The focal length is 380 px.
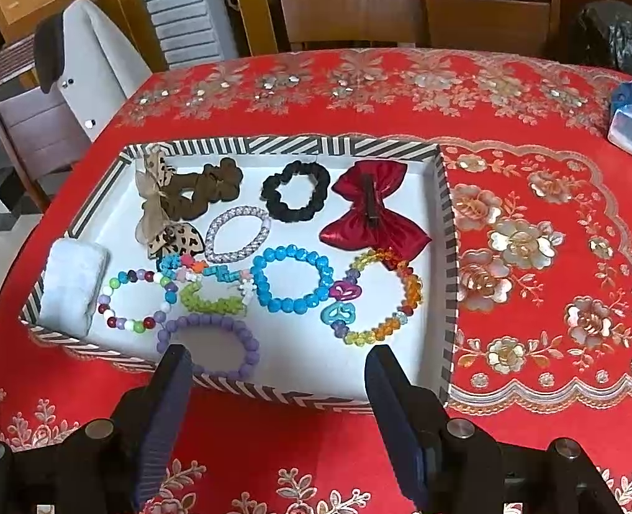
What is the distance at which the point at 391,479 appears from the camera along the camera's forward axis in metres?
0.199

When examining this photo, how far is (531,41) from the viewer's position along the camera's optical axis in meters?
0.748

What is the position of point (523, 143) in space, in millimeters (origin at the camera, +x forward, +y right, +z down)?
(371, 234, -124)

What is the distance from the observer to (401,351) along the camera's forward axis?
0.810 ft

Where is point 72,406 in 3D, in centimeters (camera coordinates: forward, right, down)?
(23.7, -18.5, 11.8)

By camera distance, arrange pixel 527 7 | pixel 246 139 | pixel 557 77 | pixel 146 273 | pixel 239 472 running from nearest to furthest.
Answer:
pixel 239 472 < pixel 146 273 < pixel 246 139 < pixel 557 77 < pixel 527 7

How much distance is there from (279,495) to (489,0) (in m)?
0.995

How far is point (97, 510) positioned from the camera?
4.9 centimetres

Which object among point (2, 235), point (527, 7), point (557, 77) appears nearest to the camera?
point (557, 77)

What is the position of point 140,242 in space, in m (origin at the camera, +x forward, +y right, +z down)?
(0.328, -0.162, -0.014)

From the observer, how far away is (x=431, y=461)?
0.071 m

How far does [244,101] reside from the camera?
0.470 m

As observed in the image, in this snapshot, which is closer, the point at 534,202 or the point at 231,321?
the point at 231,321

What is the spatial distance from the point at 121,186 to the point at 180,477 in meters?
0.304

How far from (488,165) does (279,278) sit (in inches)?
9.44

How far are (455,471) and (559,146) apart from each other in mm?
427

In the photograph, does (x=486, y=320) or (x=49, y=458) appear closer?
(x=49, y=458)

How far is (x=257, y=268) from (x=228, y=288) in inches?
1.06

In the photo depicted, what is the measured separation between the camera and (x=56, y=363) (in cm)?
26.0

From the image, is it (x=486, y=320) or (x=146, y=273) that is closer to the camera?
(x=486, y=320)

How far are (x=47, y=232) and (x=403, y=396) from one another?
1.420 feet

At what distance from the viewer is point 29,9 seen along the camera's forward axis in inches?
28.23

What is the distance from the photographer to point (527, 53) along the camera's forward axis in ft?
2.539
